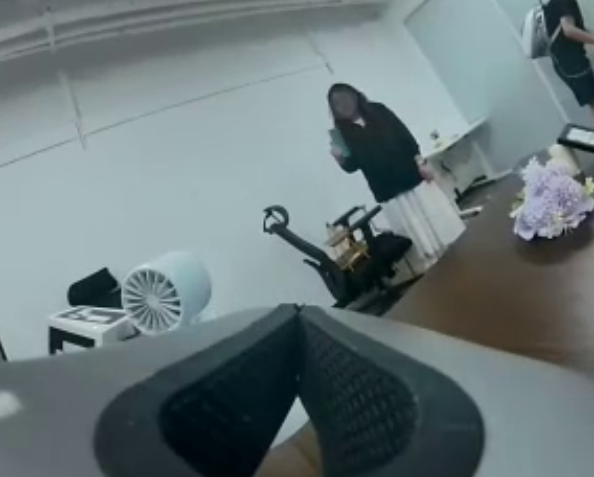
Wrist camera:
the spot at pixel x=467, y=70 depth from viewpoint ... 3.14m
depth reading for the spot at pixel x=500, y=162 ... 3.43m
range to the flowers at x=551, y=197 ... 0.43m
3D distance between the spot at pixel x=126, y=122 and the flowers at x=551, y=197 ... 2.70m
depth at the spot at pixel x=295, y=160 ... 2.84m
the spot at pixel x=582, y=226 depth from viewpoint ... 0.42m
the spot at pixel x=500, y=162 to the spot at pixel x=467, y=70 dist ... 1.22m
